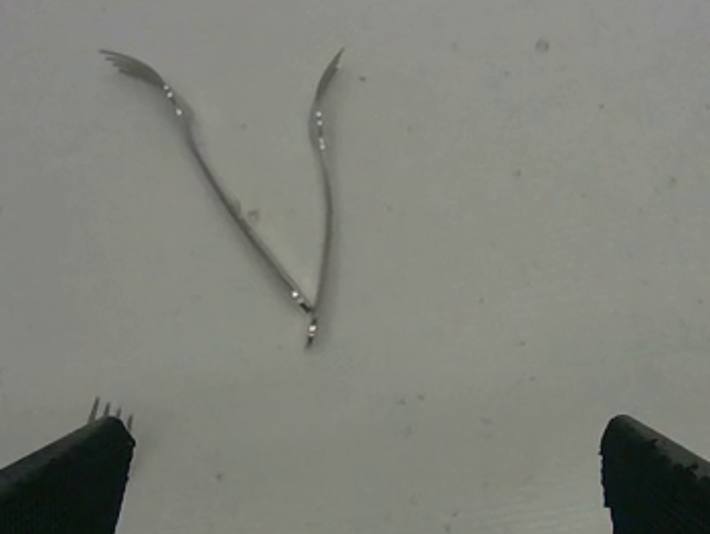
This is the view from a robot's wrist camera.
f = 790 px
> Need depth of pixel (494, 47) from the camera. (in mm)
about 435 millimeters
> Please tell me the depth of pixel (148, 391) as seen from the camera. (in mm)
about 367 millimeters
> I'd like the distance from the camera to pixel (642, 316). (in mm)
about 351 millimeters
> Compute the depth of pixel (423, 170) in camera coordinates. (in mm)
about 404 millimeters
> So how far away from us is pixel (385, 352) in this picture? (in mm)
about 360 millimeters
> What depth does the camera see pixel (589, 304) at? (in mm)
about 358 millimeters
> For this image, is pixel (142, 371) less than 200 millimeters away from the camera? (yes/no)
no
